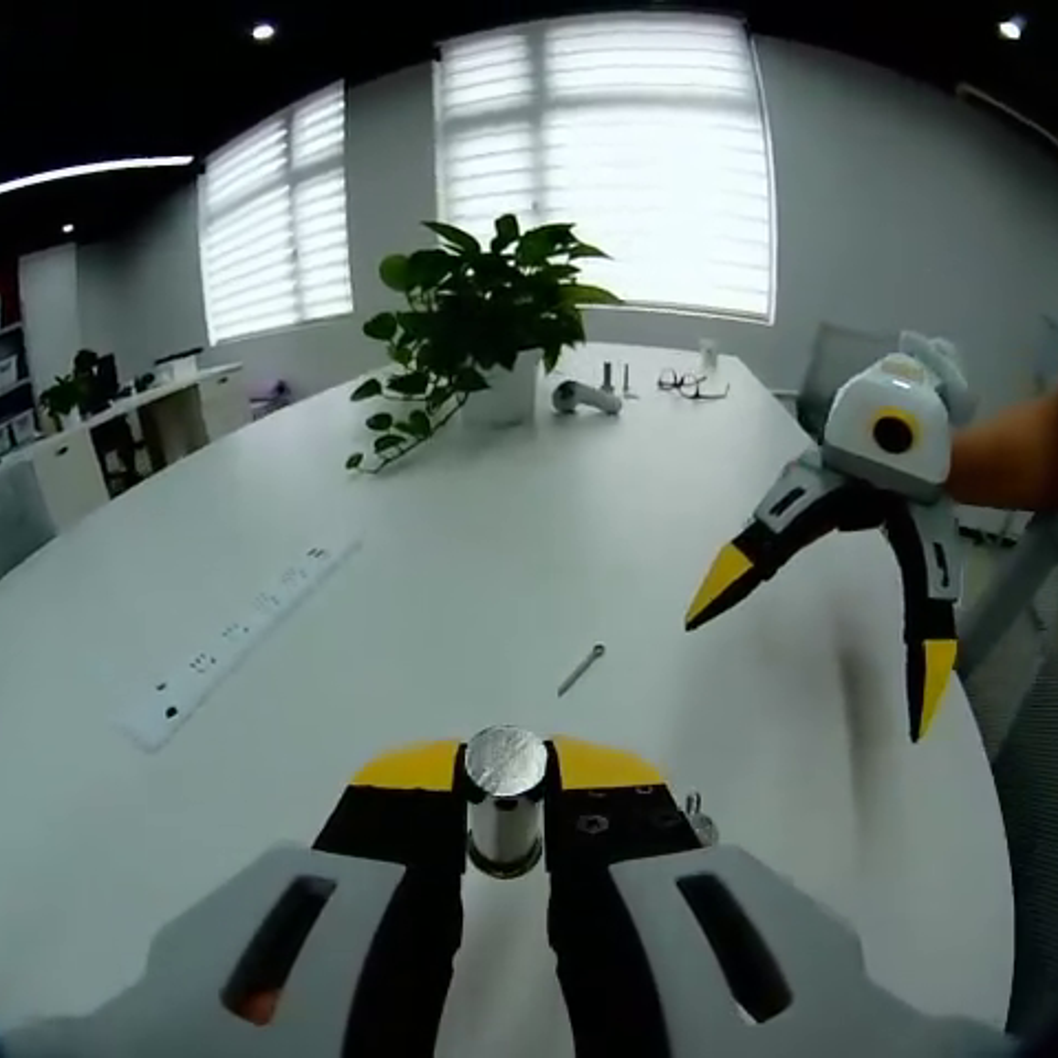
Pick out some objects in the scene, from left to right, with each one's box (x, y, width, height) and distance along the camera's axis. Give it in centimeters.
- white power strip: [115, 540, 244, 212], 26.5 cm
- green potted plant: [346, 214, 273, 258], 63.0 cm
- black eyeglasses: [657, 368, 73, 33], 103.7 cm
- gray office chair: [774, 322, 125, 117], 133.5 cm

